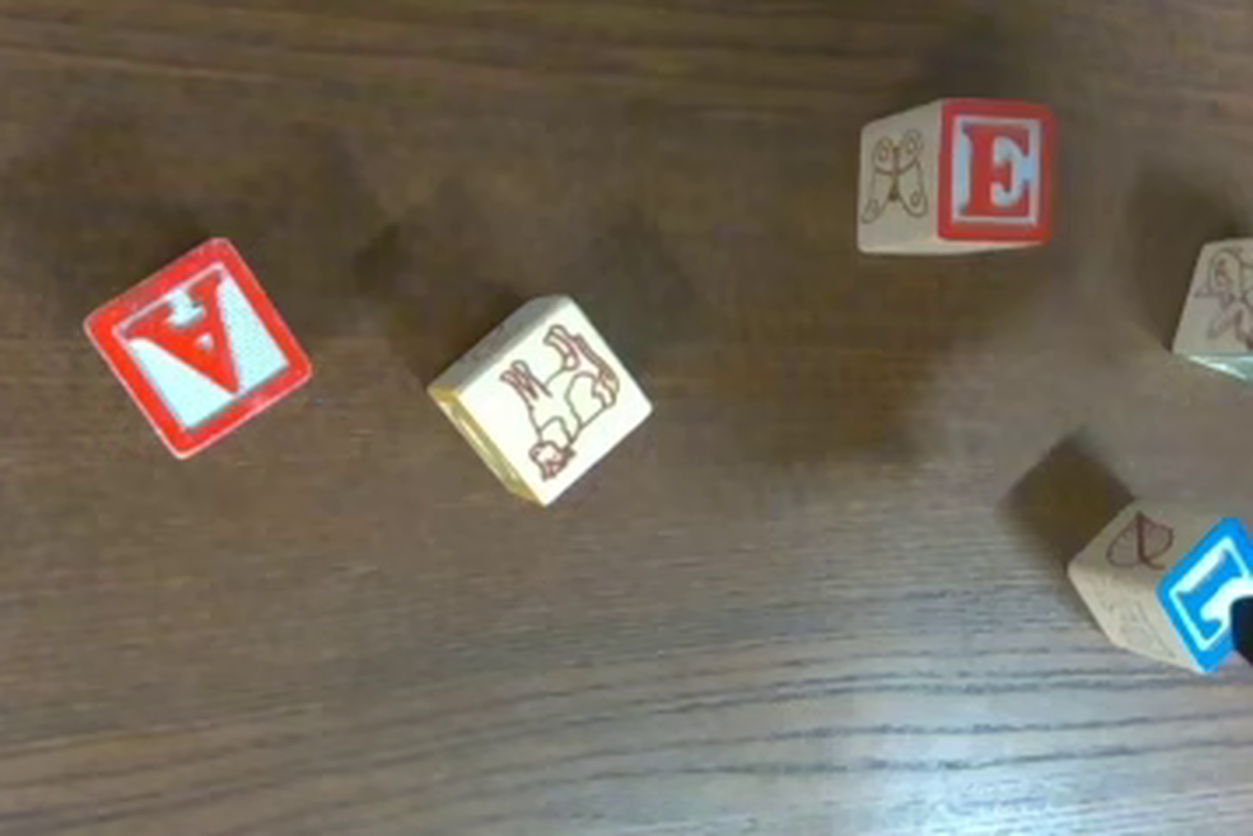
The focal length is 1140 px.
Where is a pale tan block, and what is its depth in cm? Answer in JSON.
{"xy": [540, 397], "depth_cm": 22.5}
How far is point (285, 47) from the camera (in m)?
0.231
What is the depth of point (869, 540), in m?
0.289
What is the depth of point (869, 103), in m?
0.271
